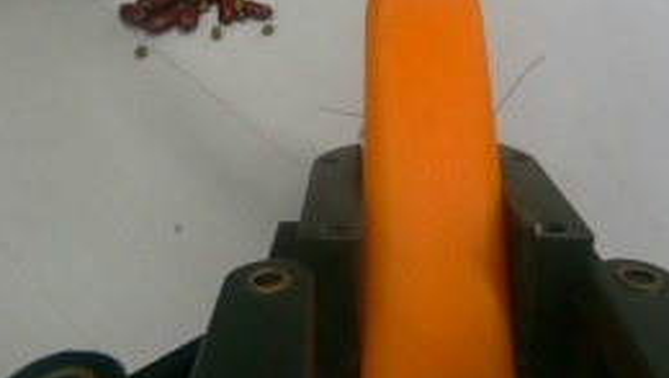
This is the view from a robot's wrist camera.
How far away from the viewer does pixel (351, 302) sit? 7.9 centimeters
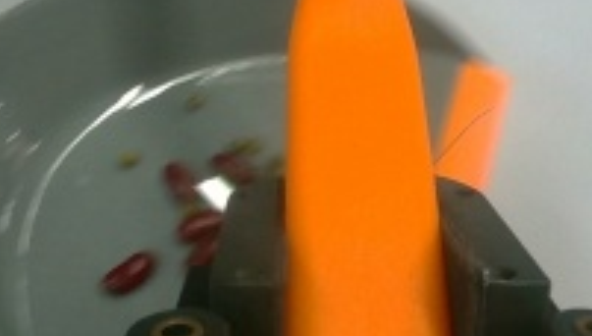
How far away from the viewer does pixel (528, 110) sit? 21.2 centimeters
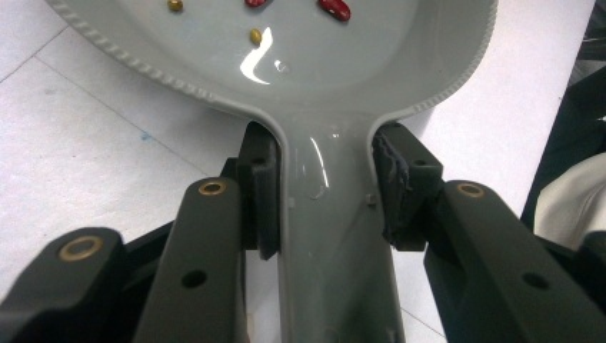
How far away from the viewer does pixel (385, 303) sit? 7.4 centimeters
